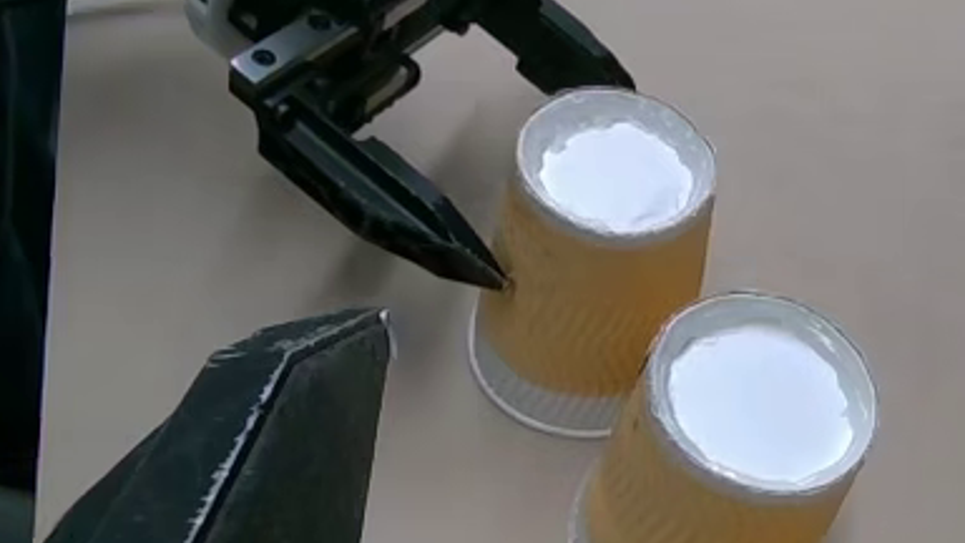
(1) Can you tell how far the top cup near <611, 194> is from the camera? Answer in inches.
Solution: 10 in
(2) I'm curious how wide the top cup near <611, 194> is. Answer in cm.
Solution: 6 cm
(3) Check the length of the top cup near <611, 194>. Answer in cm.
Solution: 10 cm
